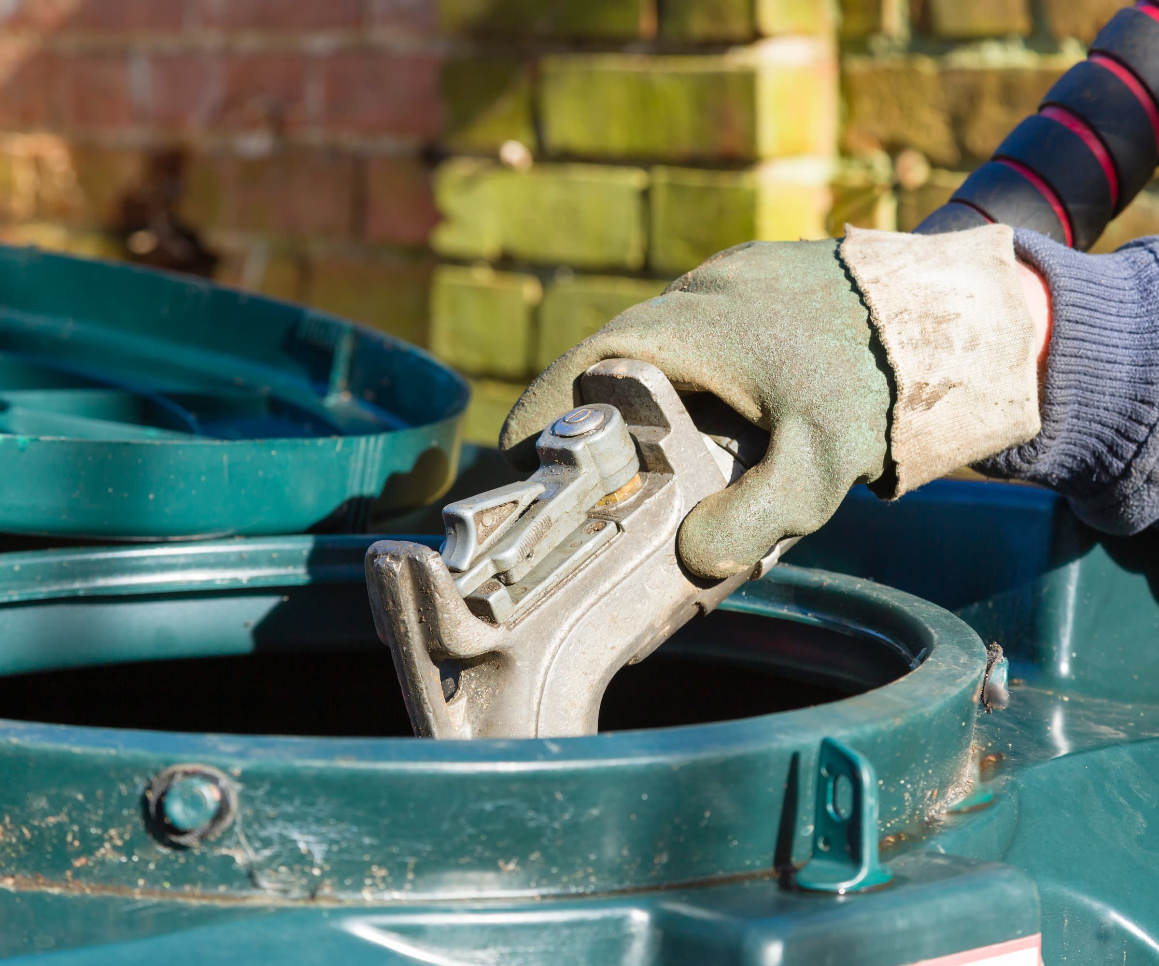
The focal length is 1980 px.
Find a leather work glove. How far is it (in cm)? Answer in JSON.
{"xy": [820, 374], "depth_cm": 78.7}
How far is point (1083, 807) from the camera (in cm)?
75.9
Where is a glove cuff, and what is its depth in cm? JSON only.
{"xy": [949, 346], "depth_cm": 81.2}
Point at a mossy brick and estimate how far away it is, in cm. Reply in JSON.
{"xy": [692, 102], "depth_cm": 166.9}
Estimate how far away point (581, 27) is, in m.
1.736
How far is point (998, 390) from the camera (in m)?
0.830
